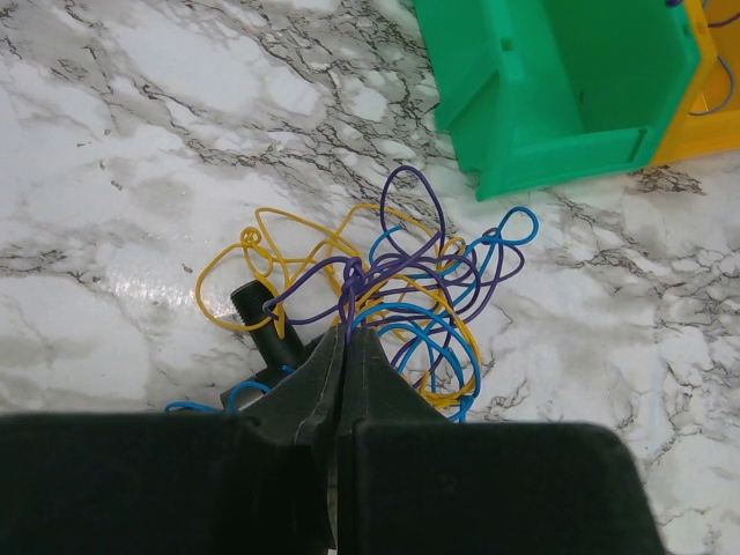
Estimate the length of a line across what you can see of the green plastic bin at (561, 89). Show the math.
True size ≈ 13.4 cm
Opposite edges: (441, 101), (699, 52)
Size in the image = √((699 - 441)² + (101 - 52)²) = 263 px
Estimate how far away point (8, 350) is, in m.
0.200
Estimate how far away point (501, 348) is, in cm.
26.5
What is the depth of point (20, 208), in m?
0.210
